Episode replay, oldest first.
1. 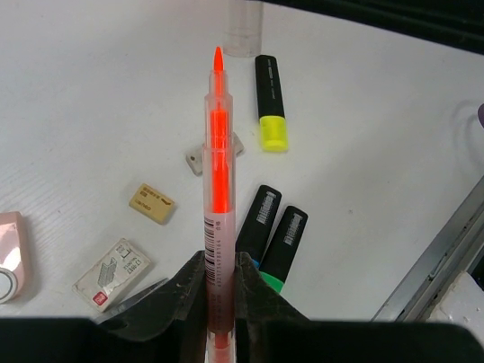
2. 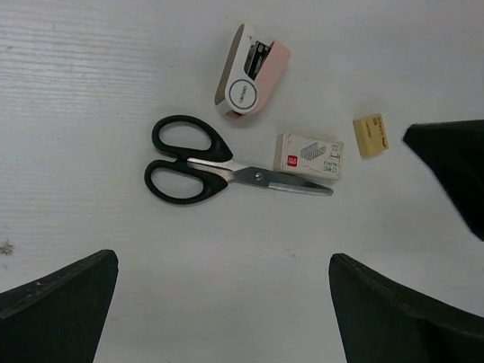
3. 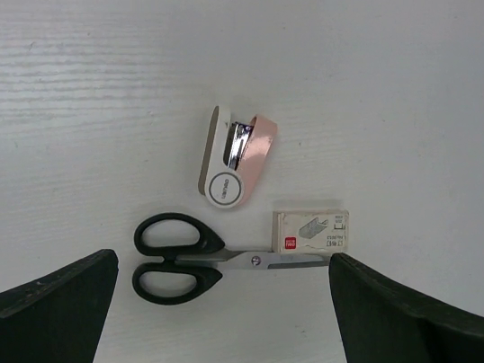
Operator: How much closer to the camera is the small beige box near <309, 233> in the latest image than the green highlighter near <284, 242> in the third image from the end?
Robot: 76 mm
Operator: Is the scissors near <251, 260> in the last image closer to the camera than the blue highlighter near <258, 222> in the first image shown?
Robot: yes
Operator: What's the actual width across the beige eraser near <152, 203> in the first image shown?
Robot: roughly 24 mm
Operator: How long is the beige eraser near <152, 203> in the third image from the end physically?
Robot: roughly 35 mm
